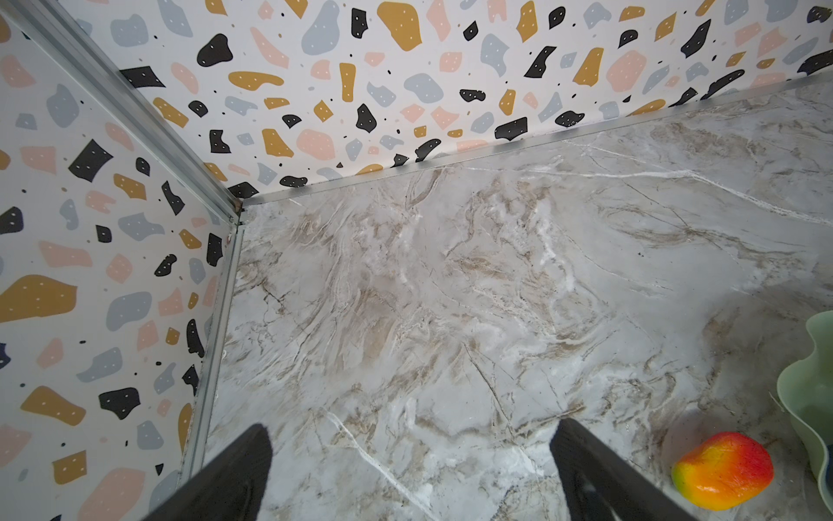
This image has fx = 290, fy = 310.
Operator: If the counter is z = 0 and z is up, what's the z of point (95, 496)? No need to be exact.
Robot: 5 centimetres.
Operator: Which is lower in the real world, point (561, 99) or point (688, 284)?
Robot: Point (688, 284).
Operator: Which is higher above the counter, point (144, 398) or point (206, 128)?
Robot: Point (206, 128).
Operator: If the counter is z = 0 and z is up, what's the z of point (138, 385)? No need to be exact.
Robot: 4 centimetres.
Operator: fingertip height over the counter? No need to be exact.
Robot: 25 centimetres.
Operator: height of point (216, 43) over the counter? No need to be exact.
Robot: 21 centimetres.
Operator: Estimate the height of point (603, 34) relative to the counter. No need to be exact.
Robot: 12 centimetres.
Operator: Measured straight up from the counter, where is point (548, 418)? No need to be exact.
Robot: 0 centimetres.
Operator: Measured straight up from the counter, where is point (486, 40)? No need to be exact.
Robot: 14 centimetres.
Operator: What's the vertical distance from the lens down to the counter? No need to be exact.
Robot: 36 centimetres.
